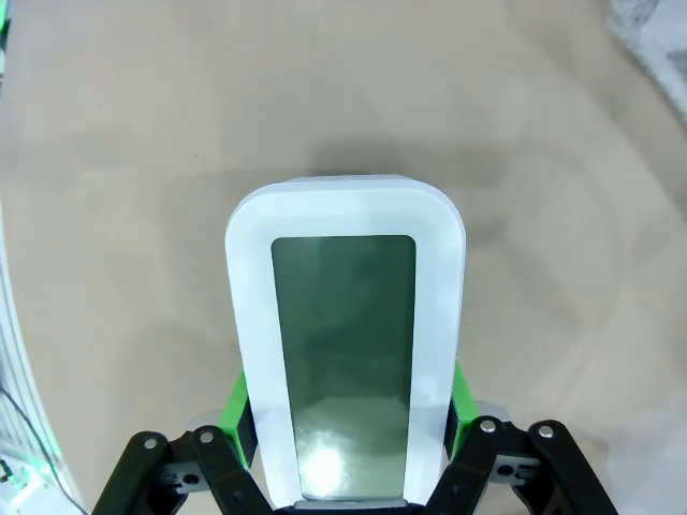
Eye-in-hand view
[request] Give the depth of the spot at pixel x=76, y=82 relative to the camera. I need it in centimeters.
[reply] 15.3 cm
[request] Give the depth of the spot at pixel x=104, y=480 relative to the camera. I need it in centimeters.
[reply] 23.7 cm
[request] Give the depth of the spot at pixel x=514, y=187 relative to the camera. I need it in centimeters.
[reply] 15.6 cm
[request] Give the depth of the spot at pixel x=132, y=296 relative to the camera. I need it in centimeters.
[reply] 18.5 cm
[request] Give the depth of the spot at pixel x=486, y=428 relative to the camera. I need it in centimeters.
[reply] 9.7 cm
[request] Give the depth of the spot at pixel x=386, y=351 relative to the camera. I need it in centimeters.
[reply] 10.7 cm
